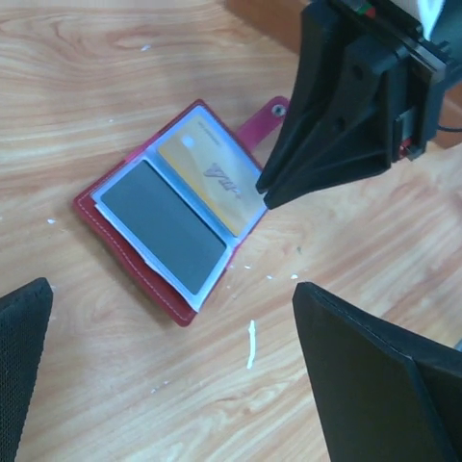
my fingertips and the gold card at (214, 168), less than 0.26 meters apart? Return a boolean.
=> True
